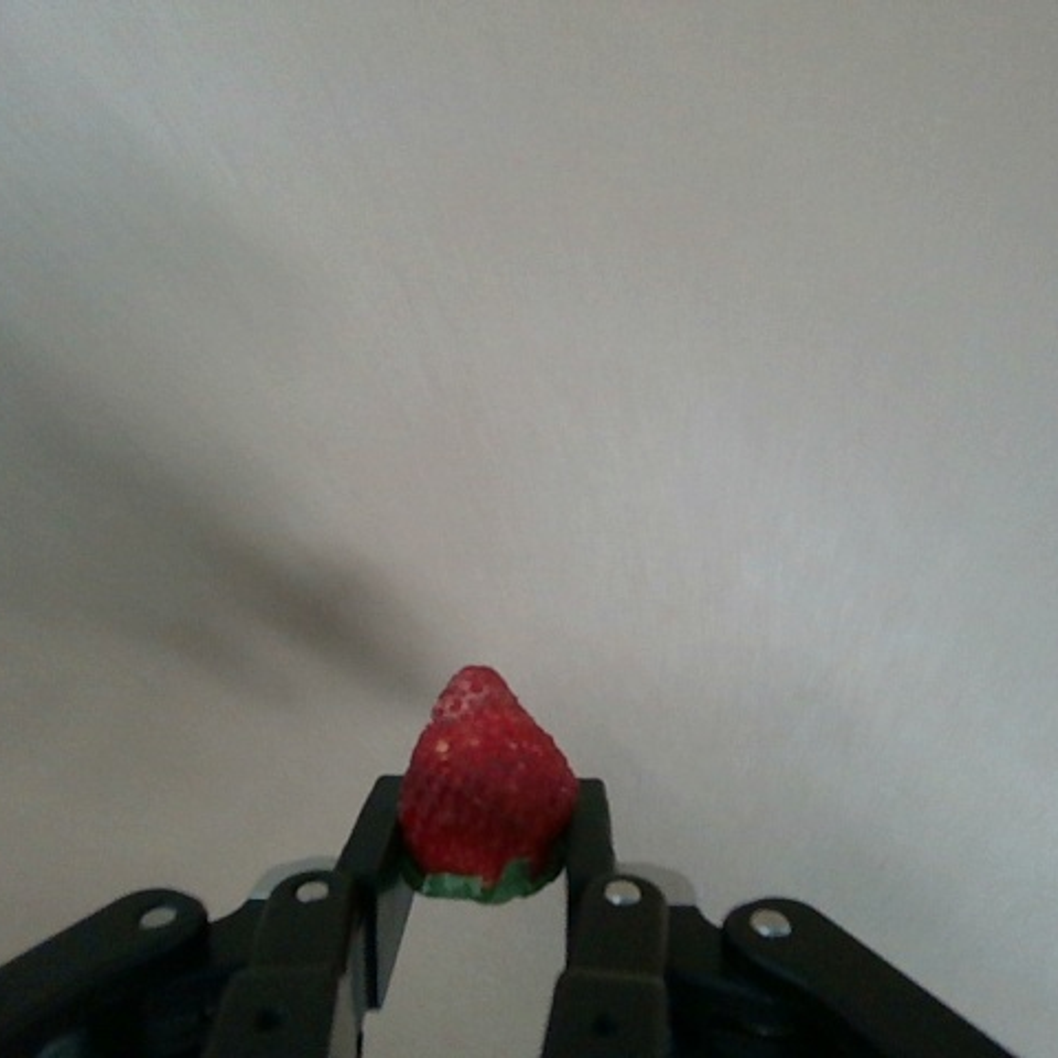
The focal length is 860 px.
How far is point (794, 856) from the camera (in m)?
0.247
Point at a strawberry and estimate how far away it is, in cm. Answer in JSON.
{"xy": [483, 783], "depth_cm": 13.3}
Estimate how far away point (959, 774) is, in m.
0.251
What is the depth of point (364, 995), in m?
0.123
